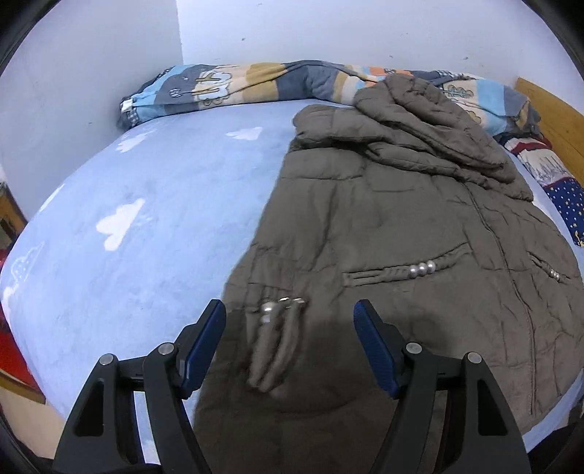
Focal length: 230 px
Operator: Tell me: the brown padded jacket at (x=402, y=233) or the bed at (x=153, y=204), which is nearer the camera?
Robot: That's the brown padded jacket.
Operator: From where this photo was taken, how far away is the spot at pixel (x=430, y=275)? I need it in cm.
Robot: Around 15.9 centimetres.
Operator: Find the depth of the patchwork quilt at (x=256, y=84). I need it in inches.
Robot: Looks like 21.7 inches.
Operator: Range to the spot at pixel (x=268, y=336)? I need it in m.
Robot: I'd estimate 0.127 metres.
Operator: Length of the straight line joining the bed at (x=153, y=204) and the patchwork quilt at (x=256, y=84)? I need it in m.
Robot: Roughly 0.523 metres.
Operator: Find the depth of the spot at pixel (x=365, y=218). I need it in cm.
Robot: 19.6 centimetres or so.
